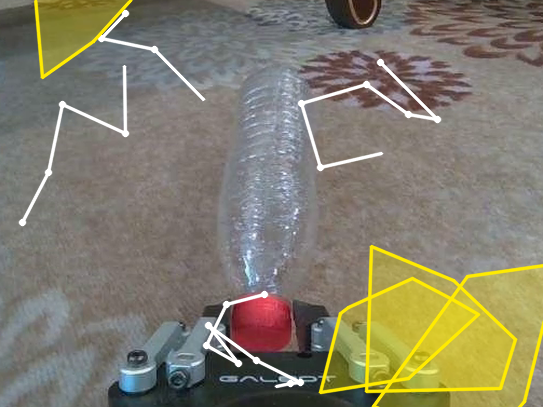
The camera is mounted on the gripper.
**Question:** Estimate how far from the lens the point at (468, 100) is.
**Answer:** Looks like 50.0 centimetres.

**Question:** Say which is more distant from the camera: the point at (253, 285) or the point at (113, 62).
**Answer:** Probably the point at (113, 62).

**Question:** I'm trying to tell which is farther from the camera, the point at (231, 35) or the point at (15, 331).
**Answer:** It's the point at (231, 35).

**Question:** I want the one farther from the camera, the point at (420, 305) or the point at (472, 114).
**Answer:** Looks like the point at (472, 114).

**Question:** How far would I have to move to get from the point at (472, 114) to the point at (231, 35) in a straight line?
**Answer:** roughly 42.7 centimetres

